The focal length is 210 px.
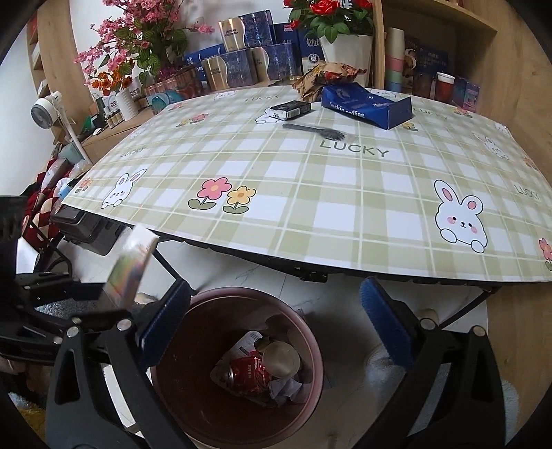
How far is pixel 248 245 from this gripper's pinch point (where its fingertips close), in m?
0.06

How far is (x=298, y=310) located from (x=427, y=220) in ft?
1.73

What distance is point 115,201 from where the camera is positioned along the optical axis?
0.881 feet

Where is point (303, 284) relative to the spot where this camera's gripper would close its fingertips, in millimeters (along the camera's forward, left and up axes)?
(538, -86, -168)

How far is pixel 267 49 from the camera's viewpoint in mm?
645

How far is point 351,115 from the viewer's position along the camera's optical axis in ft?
1.11

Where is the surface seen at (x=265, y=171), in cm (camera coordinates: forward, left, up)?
(24.6, 1.3, 5.8)

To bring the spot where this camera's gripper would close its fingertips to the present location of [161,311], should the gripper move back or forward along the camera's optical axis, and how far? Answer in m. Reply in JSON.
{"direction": "back", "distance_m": 0.052}

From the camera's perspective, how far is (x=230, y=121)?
388 millimetres

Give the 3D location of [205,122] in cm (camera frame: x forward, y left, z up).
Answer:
(41.3, 15.5, 21.8)

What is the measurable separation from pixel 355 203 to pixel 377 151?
0.11 m

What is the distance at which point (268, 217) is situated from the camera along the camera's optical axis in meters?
0.20

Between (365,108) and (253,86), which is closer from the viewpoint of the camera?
(365,108)

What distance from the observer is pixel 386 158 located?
238 millimetres

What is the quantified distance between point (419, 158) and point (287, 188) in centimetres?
18.9

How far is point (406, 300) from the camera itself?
55.9 centimetres

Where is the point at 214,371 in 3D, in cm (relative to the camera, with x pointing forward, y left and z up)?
(37.7, 14.0, -33.7)

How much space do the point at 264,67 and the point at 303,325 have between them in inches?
35.77

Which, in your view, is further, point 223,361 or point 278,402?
point 223,361

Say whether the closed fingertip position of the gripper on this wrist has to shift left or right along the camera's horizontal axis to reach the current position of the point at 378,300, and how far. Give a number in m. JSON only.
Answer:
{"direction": "right", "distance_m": 0.047}

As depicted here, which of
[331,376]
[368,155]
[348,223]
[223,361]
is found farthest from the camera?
[331,376]

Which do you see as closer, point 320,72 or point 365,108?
point 365,108

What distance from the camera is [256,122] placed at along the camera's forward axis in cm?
35.6

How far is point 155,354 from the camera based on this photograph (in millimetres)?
63

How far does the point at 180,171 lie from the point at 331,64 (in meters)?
0.34

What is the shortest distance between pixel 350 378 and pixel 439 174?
54.6 cm

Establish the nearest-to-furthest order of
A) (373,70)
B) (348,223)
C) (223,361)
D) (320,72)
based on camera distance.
(348,223), (320,72), (223,361), (373,70)
